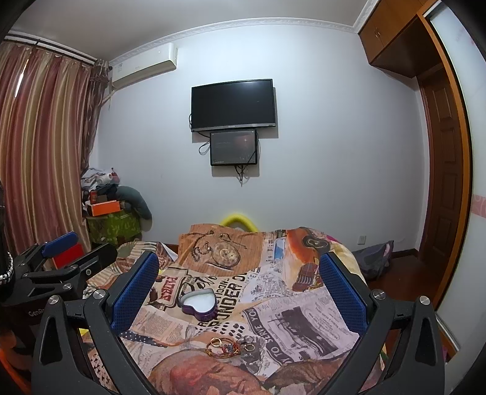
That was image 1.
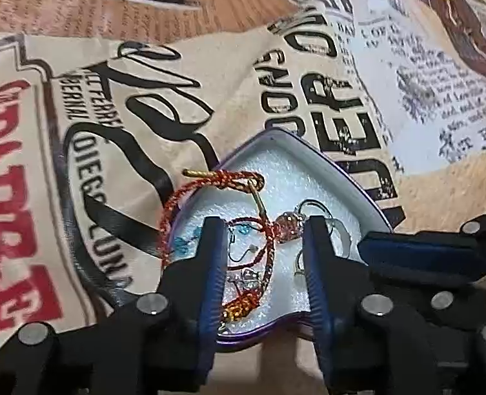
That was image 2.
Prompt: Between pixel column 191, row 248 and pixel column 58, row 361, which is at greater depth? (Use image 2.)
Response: pixel column 191, row 248

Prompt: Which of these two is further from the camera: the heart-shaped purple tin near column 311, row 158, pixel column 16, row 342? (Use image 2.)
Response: the heart-shaped purple tin near column 311, row 158

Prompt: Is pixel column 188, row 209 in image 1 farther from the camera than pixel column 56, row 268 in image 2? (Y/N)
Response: Y

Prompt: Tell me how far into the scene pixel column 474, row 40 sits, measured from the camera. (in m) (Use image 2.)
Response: about 0.41 m

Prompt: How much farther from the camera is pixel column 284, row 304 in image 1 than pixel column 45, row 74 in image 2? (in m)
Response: 0.12 m

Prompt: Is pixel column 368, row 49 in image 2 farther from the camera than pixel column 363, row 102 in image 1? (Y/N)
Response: N

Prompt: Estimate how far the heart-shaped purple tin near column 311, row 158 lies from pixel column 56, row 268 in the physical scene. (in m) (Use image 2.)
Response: about 0.13 m

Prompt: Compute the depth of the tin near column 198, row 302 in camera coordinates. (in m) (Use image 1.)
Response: about 0.44 m

